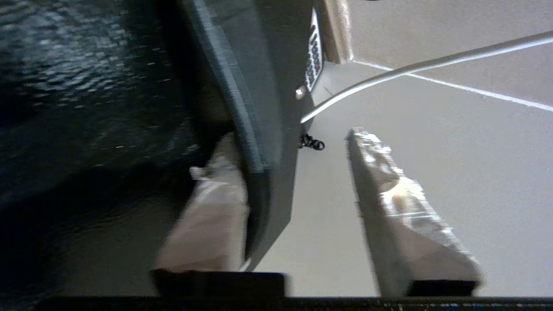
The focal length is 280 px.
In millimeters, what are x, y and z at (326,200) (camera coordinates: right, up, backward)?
(74, -65, -424)

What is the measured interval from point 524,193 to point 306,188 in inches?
11.07

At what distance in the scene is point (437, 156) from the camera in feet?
1.273

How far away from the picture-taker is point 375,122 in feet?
1.393

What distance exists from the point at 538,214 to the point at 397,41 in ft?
0.924

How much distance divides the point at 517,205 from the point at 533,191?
1.01 inches

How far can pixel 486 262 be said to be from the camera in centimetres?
34.7

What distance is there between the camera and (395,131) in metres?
0.412

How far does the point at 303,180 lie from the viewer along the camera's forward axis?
1.443 ft

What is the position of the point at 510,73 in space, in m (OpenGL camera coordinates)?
(0.295, 0.107, -0.350)

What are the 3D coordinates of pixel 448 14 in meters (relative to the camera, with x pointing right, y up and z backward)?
(0.189, 0.159, -0.306)

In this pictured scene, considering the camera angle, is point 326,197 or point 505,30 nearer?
point 505,30

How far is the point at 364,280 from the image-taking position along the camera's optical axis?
1.266 feet

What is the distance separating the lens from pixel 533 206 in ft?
1.125

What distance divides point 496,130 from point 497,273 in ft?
0.601

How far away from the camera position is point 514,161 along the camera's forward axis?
1.174ft

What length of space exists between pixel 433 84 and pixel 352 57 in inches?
5.14

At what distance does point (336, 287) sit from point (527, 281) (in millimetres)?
227

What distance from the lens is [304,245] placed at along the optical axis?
1.380 feet

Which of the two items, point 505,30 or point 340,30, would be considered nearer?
point 505,30

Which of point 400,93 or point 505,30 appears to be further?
point 400,93
